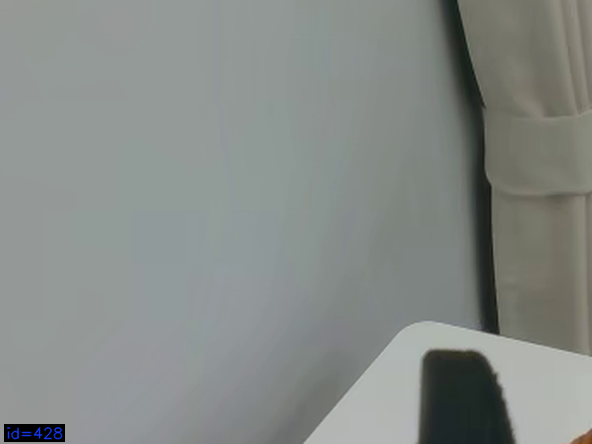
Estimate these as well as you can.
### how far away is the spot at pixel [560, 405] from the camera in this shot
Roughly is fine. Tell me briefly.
Roughly 915 millimetres.

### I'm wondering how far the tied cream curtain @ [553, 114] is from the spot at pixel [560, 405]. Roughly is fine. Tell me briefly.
Approximately 709 millimetres.

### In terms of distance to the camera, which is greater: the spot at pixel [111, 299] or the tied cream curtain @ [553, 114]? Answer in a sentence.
That's the tied cream curtain @ [553, 114].

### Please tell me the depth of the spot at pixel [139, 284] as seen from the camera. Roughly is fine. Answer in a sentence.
The camera is 896 millimetres from the spot at pixel [139, 284].

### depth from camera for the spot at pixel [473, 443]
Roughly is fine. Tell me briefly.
Maybe 103 millimetres.

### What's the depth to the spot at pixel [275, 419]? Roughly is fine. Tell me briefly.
Depth: 1130 millimetres.

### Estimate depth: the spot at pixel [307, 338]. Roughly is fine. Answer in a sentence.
Its depth is about 1187 millimetres.

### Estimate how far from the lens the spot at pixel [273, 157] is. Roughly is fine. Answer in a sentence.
The camera is 1084 millimetres from the spot at pixel [273, 157].

